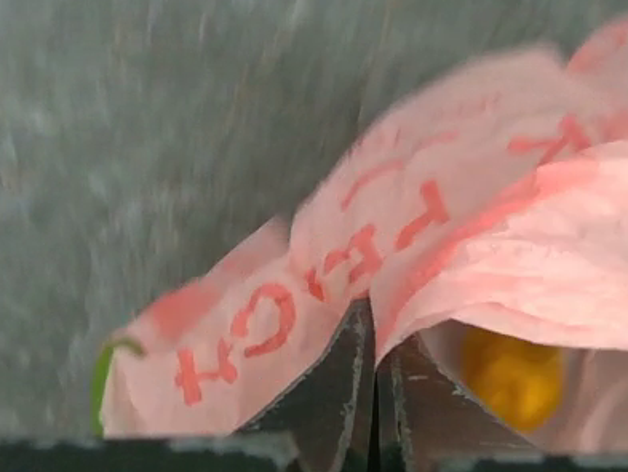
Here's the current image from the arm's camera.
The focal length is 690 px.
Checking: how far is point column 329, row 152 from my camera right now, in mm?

348 millimetres from the camera.

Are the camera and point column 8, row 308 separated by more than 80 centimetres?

no

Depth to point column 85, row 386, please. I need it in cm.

Roughly 31.1 centimetres.

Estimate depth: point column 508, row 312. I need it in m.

Point column 508, row 312 sits about 0.114 metres away.

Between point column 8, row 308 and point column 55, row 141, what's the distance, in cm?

~7.7 centimetres

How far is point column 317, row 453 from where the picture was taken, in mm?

Around 72 millimetres.

